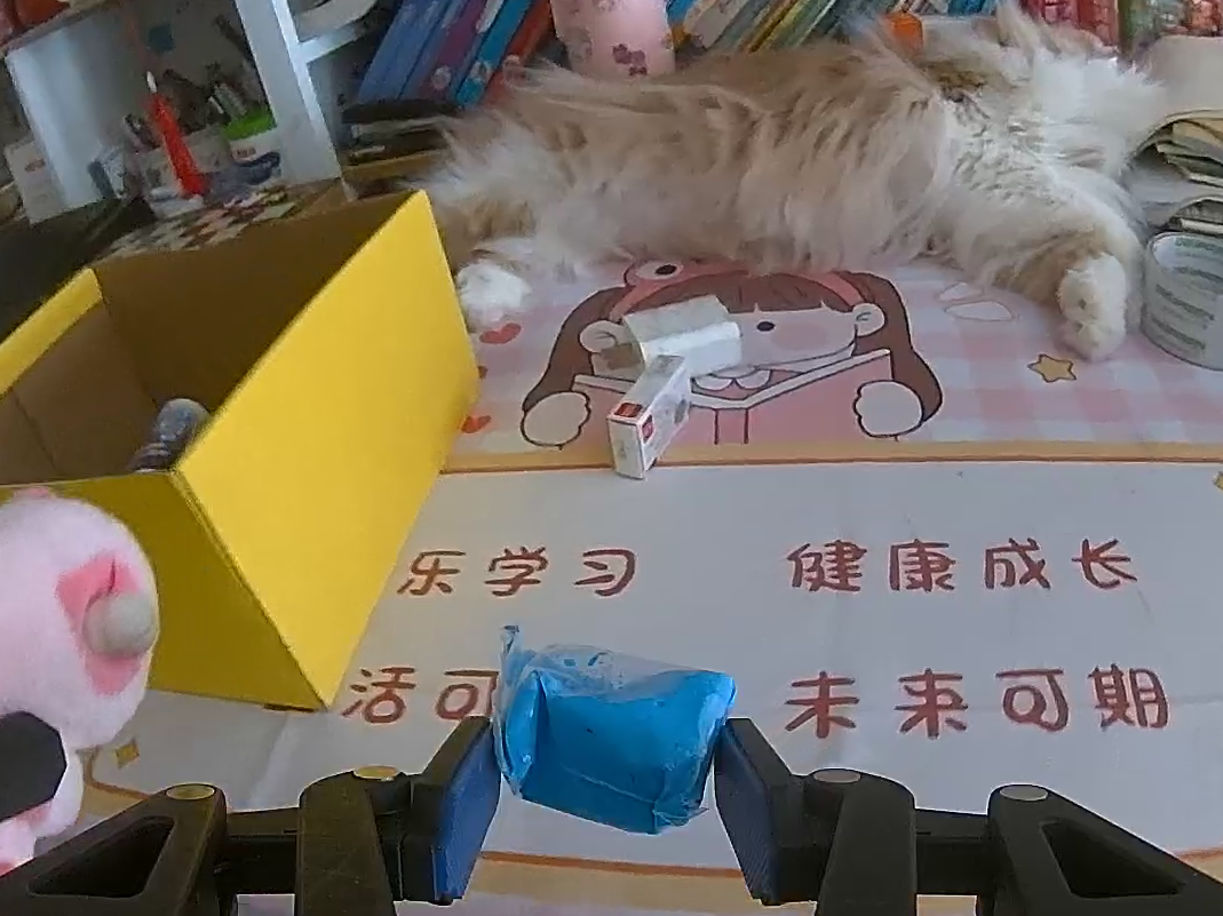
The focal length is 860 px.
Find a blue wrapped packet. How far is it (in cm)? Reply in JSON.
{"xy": [618, 742], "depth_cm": 13.0}
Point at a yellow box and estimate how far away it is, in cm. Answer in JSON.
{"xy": [315, 462], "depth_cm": 29.9}
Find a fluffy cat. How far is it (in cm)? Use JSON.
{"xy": [807, 142], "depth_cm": 44.9}
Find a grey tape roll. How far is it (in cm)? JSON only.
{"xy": [1207, 296], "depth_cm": 34.5}
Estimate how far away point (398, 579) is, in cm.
35.6
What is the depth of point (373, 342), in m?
0.34
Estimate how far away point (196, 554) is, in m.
0.25
